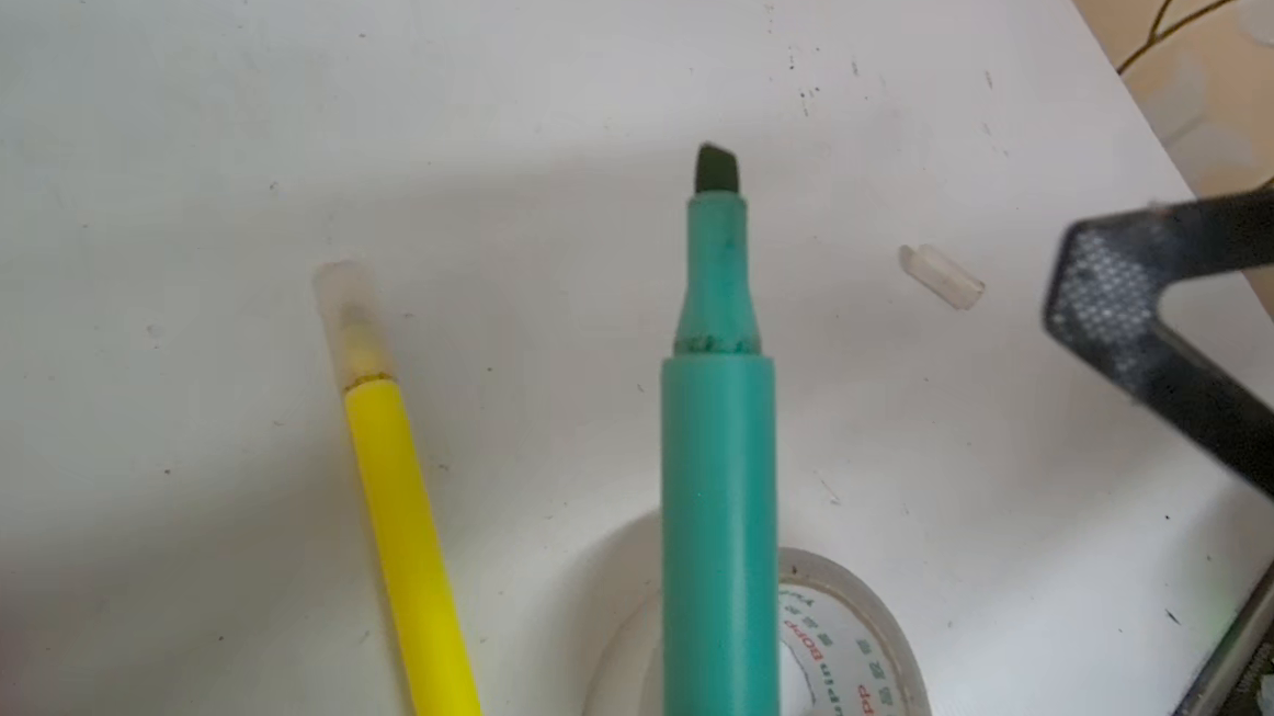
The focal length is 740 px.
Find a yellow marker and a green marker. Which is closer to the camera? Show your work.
Yellow marker: at (400, 510), depth: about 20.3 cm
Green marker: at (715, 378), depth: about 8.8 cm
Depths: 8.8 < 20.3
Closer to the camera: green marker
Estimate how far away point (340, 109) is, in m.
0.25
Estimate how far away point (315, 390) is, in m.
0.21
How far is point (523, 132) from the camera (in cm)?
28.0
